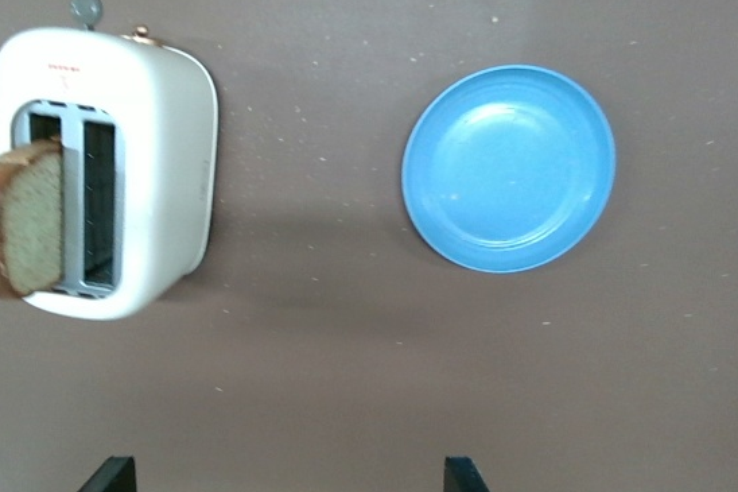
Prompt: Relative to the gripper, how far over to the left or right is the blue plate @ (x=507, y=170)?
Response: right: 190 mm

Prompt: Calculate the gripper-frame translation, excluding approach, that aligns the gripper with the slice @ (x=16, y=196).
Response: left: 195 mm; up: 95 mm

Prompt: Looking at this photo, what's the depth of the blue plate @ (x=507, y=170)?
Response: 516 mm

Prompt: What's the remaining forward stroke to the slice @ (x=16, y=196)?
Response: 188 mm

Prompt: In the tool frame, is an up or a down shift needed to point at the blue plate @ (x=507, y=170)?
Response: up

